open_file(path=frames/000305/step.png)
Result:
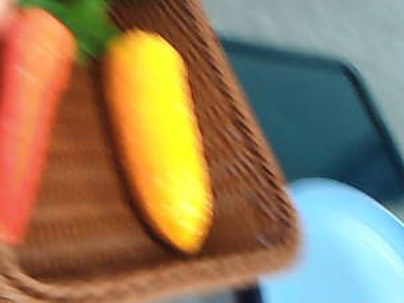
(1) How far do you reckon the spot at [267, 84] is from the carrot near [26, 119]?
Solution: Approximately 27.2 centimeters.
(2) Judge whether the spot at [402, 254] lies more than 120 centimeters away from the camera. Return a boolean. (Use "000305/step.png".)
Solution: false
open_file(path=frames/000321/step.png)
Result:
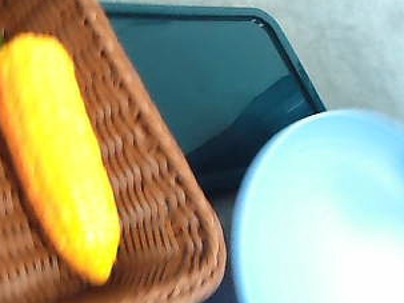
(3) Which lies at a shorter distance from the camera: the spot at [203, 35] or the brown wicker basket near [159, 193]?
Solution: Looks like the brown wicker basket near [159, 193].
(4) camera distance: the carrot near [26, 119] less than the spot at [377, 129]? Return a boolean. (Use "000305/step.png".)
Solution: true
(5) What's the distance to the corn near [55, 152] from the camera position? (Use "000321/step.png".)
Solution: The corn near [55, 152] sits about 30.8 centimeters away.
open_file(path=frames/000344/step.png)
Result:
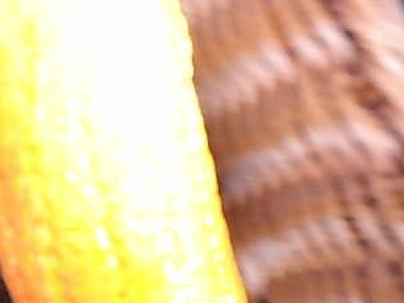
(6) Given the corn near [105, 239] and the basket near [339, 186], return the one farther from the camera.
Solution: The basket is farther.
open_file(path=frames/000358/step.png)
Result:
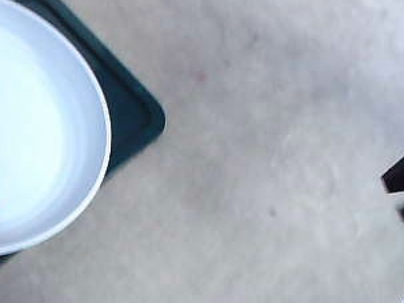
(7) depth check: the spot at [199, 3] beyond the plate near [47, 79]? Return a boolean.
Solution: true
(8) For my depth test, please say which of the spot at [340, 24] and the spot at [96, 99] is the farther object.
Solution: Looks like the spot at [340, 24].
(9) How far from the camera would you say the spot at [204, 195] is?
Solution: That's 47.4 centimeters.
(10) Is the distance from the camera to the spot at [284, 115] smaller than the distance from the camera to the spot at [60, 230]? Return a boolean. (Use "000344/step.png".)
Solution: false
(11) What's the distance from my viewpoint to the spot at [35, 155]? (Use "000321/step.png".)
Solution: The depth is 30.9 centimeters.
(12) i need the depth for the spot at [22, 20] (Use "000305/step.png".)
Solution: Depth: 33.4 centimeters.
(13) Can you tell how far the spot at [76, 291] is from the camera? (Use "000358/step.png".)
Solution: Estimated at 38.1 centimeters.
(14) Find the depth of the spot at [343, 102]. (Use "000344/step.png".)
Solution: Its depth is about 12.9 centimeters.
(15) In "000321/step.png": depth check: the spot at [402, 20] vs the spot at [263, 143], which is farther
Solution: The spot at [402, 20] is farther.
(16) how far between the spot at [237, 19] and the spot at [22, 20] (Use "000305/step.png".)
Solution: About 27.5 centimeters.
